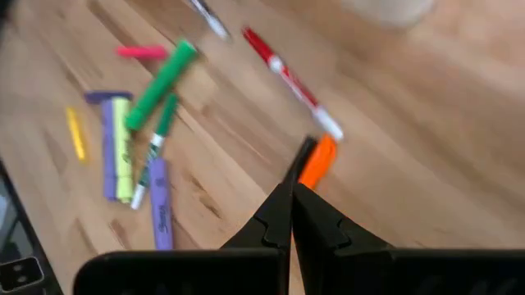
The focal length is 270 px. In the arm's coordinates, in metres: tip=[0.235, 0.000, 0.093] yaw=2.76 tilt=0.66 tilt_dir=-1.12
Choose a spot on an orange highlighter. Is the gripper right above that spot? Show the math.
Orange highlighter: pixel (321, 158)
Going straight down, the gripper lands at: (351, 180)
Gap right in the image: about -0.022 m
Gap up in the image: about 0.016 m
Image right, in the arm's axes = (cos(yaw), sin(yaw)) = (cos(2.76), sin(2.76)) = (-0.928, 0.372)
Image up, in the arm's axes = (-sin(yaw), cos(yaw)) = (-0.372, -0.928)
Move = gap right * image right + gap up * image up = -0.022 * (-0.928, 0.372) + 0.016 * (-0.372, -0.928) = (0.014, -0.023) m
Target = tip + move = (0.235, 0.000) + (0.014, -0.023) = (0.249, -0.023) m
Length of the move = sqrt(0.014^2 + (-0.023)^2) = 0.027 m
Lined up (within 0.02 m)? 0.027 >= 0.02, so no
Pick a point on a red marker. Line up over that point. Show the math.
Red marker: pixel (277, 66)
Going straight down, the gripper lands at: (351, 180)
Gap right in the image: about -0.061 m
Gap up in the image: about 0.097 m
Image right, in the arm's axes = (cos(yaw), sin(yaw)) = (cos(2.76), sin(2.76)) = (-0.928, 0.372)
Image up, in the arm's axes = (-sin(yaw), cos(yaw)) = (-0.372, -0.928)
Move = gap right * image right + gap up * image up = -0.061 * (-0.928, 0.372) + 0.097 * (-0.372, -0.928) = (0.021, -0.113) m
Target = tip + move = (0.235, 0.000) + (0.021, -0.113) = (0.256, -0.113) m
Length of the move = sqrt(0.021^2 + (-0.113)^2) = 0.115 m
Lined up before moving (within 0.02 m)? 0.115 >= 0.02, so no
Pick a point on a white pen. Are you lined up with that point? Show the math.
White pen: pixel (212, 20)
Going straight down, the gripper lands at: (351, 180)
Gap right in the image: about -0.135 m
Gap up in the image: about 0.158 m
Image right, in the arm's axes = (cos(yaw), sin(yaw)) = (cos(2.76), sin(2.76)) = (-0.928, 0.372)
Image up, in the arm's axes = (-sin(yaw), cos(yaw)) = (-0.372, -0.928)
Move = gap right * image right + gap up * image up = -0.135 * (-0.928, 0.372) + 0.158 * (-0.372, -0.928) = (0.067, -0.197) m
Target = tip + move = (0.235, 0.000) + (0.067, -0.197) = (0.302, -0.197) m
Length of the move = sqrt(0.067^2 + (-0.197)^2) = 0.208 m
Lined up (within 0.02 m)? 0.208 >= 0.02, so no
